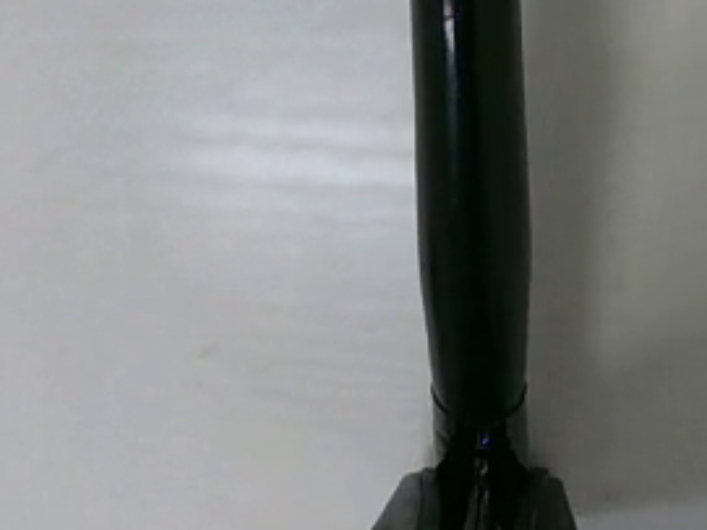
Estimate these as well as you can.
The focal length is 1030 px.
**Question:** Is the surface at <486, 364> less than 8 inches away from where the picture was taken?
A. Yes
B. No
**Answer:** A

**Question:** I want to know how far the surface at <392, 160> is from the surface at <189, 379>. Roughly is fine.
**Answer:** 2 inches.

**Question:** Estimate the camera's range to the surface at <392, 160>.
A. 3 inches
B. 5 inches
**Answer:** B

**Question:** Depth of the surface at <189, 379> from the viewer?
A. 3 inches
B. 6 inches
**Answer:** B

**Question:** If I'm looking through this camera, how far away is the surface at <30, 447>?
A. 2 inches
B. 12 inches
C. 4 inches
D. 7 inches
**Answer:** D

**Question:** Range to the surface at <502, 105>?
A. 4 inches
B. 8 inches
**Answer:** A

